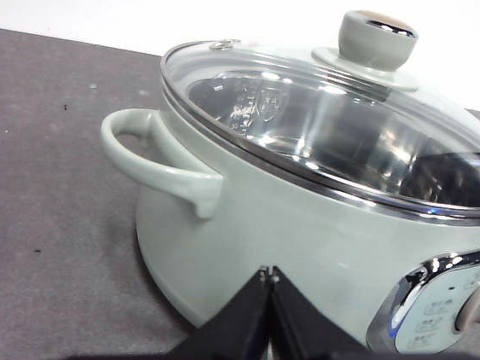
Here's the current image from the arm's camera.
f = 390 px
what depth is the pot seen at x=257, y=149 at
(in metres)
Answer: 0.170 metres.
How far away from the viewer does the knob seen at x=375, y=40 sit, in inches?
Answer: 8.6 inches.
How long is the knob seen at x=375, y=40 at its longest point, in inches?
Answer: 1.7 inches.
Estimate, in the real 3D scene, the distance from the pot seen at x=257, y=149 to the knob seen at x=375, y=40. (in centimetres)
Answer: 10.6 centimetres.
